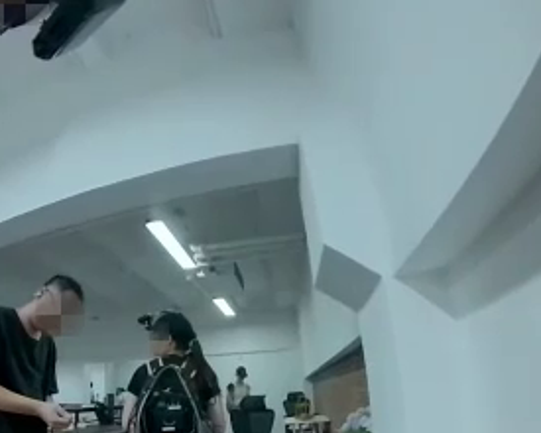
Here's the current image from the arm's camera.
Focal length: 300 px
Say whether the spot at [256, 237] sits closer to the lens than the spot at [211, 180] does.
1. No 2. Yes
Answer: 1
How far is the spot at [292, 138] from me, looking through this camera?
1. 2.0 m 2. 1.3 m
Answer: 2
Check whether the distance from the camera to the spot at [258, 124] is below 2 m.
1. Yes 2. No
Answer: 1
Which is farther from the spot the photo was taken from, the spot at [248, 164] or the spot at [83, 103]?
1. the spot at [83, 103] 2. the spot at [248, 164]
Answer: 1
